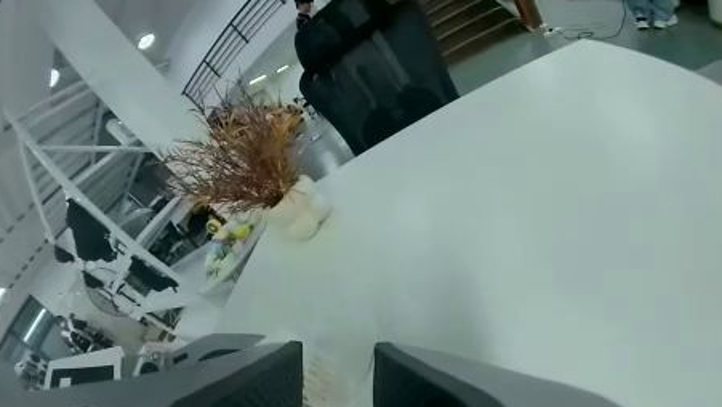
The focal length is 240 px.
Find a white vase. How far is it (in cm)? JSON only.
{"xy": [300, 217], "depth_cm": 37.8}
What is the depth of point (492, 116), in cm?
30.8
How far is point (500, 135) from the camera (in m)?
0.272
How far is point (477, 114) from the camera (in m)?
0.332
